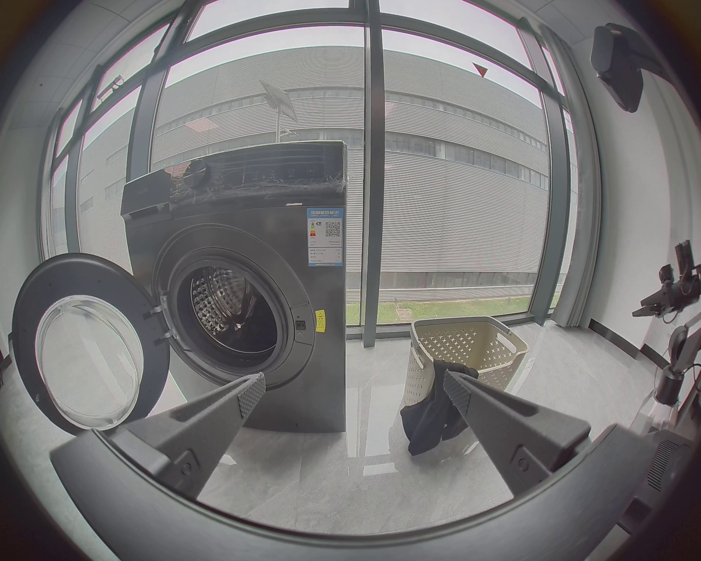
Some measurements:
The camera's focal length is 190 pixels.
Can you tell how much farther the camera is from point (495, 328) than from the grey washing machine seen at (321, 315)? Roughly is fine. about 22 centimetres
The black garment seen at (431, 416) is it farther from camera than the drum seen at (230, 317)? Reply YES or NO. NO
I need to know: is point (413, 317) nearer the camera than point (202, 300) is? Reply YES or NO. NO
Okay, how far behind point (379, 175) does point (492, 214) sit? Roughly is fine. about 21 centimetres
